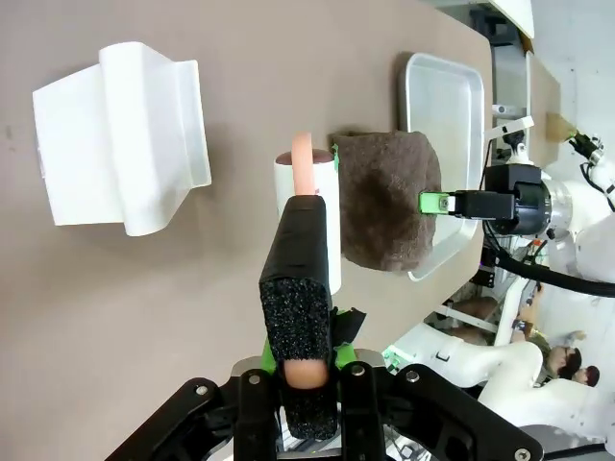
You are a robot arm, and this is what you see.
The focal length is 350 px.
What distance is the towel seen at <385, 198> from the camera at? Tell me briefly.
Approximately 1.2 feet.
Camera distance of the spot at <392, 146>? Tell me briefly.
Looks like 1.1 feet.
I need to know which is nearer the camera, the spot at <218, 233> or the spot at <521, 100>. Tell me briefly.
The spot at <218, 233>, by the look of it.
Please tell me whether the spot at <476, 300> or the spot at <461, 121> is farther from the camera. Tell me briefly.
The spot at <476, 300>.
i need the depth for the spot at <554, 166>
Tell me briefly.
It's roughly 8.8 feet from the lens.
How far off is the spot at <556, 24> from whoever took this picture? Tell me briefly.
Estimated at 7.9 feet.
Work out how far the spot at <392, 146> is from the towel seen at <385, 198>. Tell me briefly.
About 0.2 feet, straight-line.
